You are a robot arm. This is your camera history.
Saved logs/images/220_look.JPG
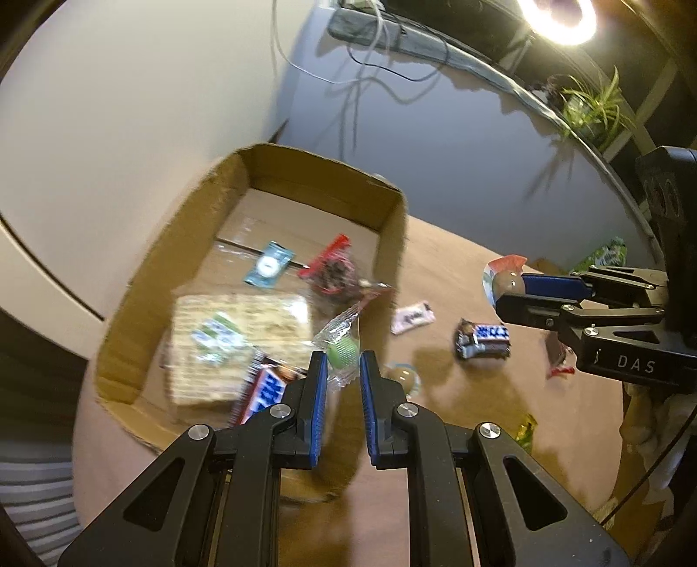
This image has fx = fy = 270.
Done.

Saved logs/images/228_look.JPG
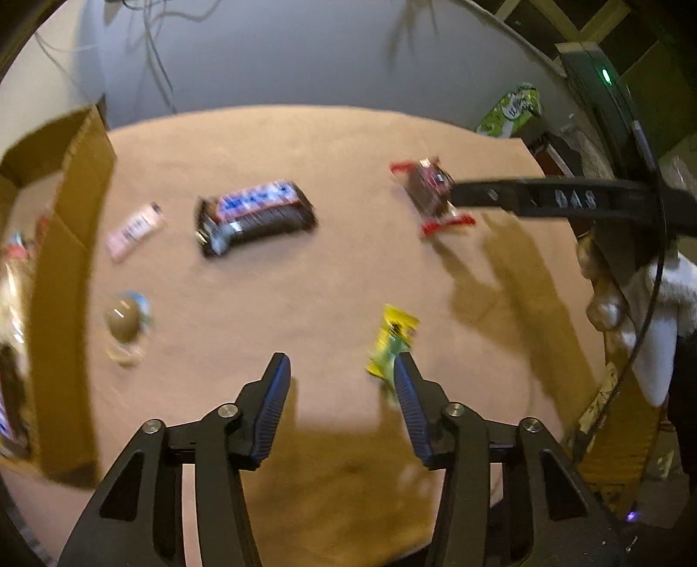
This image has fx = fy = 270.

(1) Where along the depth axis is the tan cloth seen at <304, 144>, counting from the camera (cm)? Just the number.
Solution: 21
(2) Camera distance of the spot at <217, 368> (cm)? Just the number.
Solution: 14
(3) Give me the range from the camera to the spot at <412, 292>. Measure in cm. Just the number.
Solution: 19
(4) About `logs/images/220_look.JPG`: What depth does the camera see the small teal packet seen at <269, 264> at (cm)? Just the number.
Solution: 23
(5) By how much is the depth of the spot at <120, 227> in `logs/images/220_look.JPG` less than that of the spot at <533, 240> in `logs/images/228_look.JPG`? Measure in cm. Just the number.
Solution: 9
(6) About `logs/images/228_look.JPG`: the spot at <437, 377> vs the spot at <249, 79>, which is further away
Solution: spot at <249, 79>
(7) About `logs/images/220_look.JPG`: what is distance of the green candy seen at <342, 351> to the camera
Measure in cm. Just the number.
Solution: 12
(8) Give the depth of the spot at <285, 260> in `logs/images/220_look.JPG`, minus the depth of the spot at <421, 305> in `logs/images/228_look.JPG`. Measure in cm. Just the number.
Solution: 4
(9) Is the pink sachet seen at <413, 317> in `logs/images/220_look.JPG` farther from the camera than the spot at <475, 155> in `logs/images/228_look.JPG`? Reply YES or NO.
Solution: NO.
